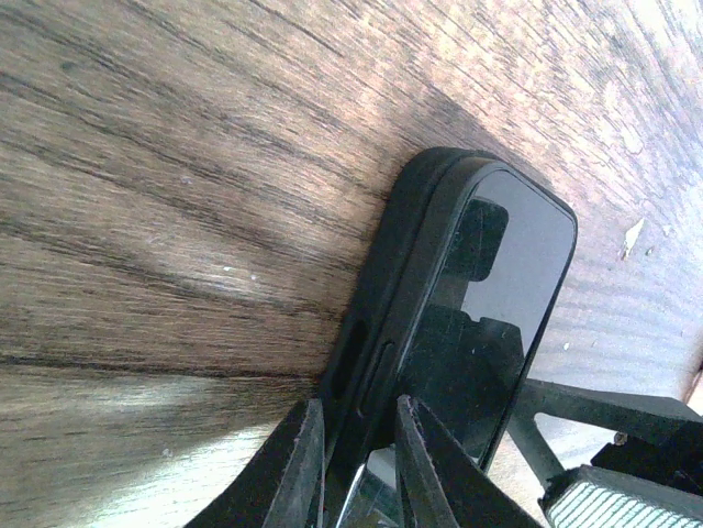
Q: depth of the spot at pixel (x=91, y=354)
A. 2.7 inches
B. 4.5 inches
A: A.
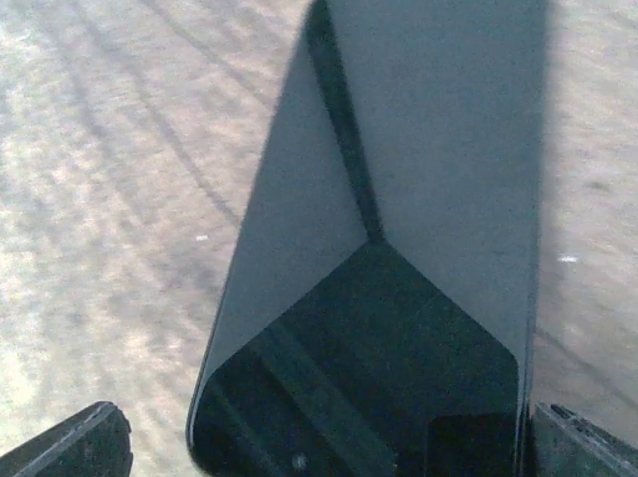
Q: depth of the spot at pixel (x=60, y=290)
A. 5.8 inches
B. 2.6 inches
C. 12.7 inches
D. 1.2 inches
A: A.
